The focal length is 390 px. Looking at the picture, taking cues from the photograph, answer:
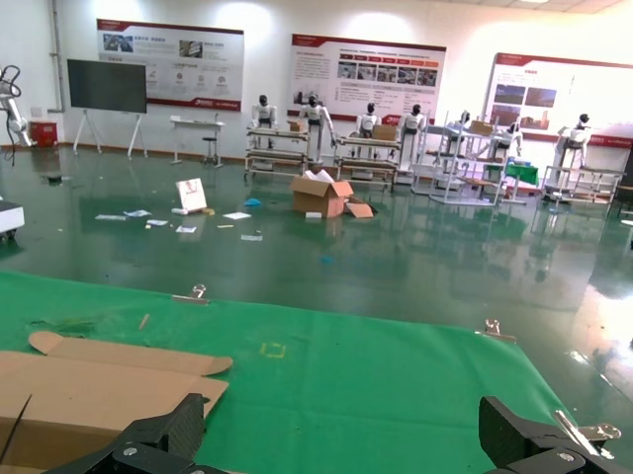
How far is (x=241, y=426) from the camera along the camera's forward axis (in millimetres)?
467

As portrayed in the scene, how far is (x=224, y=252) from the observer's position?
3.21 m

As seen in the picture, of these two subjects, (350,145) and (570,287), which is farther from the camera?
(350,145)

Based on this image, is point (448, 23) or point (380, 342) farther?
point (448, 23)

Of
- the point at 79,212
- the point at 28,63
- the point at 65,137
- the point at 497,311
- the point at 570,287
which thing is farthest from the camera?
the point at 65,137

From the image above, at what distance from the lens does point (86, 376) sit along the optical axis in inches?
19.77

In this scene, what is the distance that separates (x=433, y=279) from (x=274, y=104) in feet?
15.38

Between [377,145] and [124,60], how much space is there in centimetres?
444.5

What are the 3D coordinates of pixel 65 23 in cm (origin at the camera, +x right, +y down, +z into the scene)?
(-413.2, -354.4, 626.0)

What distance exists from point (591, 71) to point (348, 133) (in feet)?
11.55

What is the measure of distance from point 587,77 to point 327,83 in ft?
12.17

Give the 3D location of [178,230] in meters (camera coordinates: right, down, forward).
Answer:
(-1.304, -0.084, 3.603)

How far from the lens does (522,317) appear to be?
2419 mm

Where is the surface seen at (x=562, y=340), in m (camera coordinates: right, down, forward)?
(1.386, 0.573, 2.182)

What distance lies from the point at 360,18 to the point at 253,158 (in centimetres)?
274.9

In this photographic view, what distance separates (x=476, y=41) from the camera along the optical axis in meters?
5.55

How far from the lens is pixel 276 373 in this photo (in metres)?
0.57

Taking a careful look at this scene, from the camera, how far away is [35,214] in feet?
11.75

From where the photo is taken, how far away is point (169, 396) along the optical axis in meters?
0.47

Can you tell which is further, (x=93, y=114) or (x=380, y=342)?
(x=93, y=114)

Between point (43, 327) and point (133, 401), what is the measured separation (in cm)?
29.6

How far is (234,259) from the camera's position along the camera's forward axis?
10.140 feet

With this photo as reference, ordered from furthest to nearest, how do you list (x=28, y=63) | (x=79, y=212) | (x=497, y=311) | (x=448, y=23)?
(x=28, y=63) → (x=448, y=23) → (x=79, y=212) → (x=497, y=311)
